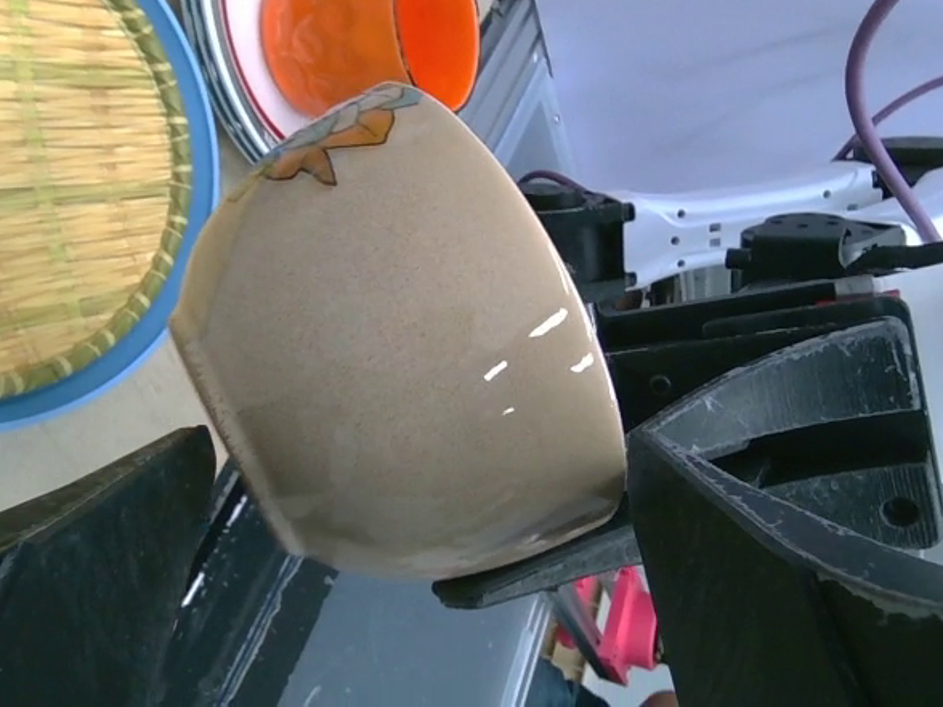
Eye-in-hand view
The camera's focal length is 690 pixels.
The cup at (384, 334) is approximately 3 inches in width.
